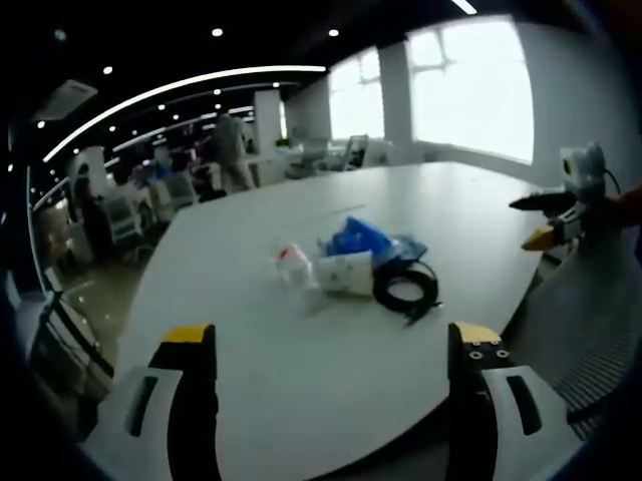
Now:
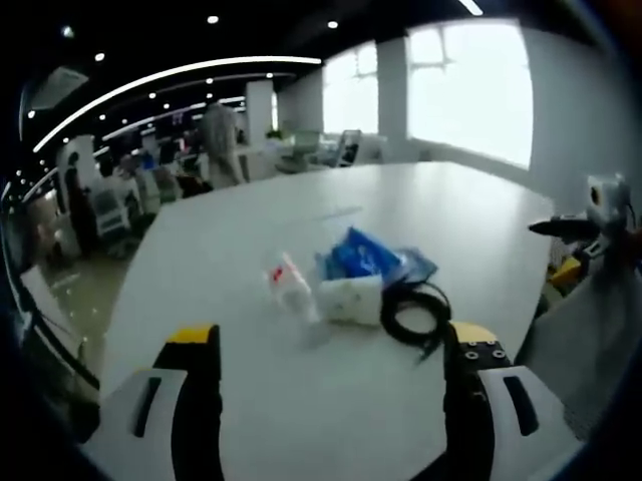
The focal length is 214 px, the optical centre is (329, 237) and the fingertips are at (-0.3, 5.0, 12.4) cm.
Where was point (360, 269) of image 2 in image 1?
[356, 249]
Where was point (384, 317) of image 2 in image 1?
[377, 289]
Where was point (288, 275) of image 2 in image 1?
[293, 254]
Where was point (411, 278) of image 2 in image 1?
[403, 258]
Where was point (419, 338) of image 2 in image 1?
[407, 306]
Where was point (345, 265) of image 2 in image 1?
[343, 247]
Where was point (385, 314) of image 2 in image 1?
[378, 287]
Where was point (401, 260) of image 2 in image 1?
[392, 241]
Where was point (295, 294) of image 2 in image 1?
[298, 270]
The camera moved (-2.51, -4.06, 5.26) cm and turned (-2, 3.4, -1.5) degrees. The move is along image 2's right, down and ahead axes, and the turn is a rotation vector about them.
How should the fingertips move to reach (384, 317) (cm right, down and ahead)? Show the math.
Same point in image 1: (377, 289)
Lens distortion: too large to triangulate
Depth ≈ 28.3 cm
Right of the camera ≈ 7.9 cm
Down from the camera ≈ 11.4 cm
From the fingertips = (right, down, depth) − fingertips = (7.9, 11.4, 28.3) − (-0.3, 5.0, 12.4) = (8.2, 6.4, 15.9) cm
Would the fingertips close on that exact spot? no
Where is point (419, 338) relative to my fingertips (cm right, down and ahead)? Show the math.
Same point in image 1: (407, 306)
Lens distortion: too large to triangulate
Depth ≈ 24.2 cm
Right of the camera ≈ 12.0 cm
Down from the camera ≈ 13.4 cm
From the fingertips = (right, down, depth) − fingertips = (12.0, 13.4, 24.2) − (-0.3, 5.0, 12.4) = (12.3, 8.4, 11.8) cm
Would the fingertips close on that exact spot? no
